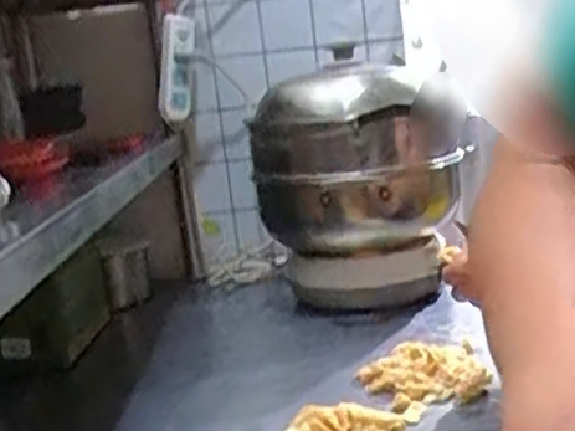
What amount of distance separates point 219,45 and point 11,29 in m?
0.372

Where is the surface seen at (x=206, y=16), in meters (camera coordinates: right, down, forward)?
(-0.148, -0.366, 1.573)

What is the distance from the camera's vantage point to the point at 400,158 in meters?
1.320

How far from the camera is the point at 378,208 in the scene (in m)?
1.350

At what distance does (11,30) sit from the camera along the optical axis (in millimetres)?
1424

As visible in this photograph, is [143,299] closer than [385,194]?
No

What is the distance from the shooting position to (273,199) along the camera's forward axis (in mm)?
1314

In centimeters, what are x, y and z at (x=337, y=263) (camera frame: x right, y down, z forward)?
(8.1, 7.9, 137.7)

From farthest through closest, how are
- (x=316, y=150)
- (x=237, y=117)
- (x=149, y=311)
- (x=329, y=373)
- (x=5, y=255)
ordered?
(x=237, y=117) > (x=149, y=311) > (x=316, y=150) > (x=329, y=373) > (x=5, y=255)

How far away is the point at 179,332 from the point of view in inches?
56.15

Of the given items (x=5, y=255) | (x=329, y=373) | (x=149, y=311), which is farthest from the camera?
(x=149, y=311)

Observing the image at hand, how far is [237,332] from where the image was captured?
53.36 inches

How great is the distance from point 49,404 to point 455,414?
0.693m

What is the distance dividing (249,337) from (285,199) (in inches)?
8.75

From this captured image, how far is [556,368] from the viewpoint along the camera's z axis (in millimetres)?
260

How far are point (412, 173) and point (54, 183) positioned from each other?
1.795 feet

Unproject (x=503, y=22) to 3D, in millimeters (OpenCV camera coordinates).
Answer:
(433, -386, 1685)

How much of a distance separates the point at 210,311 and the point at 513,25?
82.5 centimetres

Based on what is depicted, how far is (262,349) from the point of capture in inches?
50.37

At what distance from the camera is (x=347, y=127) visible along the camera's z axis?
4.388 feet

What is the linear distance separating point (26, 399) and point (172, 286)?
0.383 meters

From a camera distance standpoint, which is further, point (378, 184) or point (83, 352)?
point (83, 352)

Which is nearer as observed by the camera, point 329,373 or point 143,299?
point 329,373
